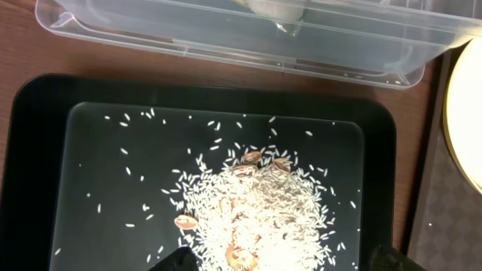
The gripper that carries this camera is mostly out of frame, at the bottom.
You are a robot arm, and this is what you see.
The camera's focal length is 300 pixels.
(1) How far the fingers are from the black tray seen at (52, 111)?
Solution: 230 mm
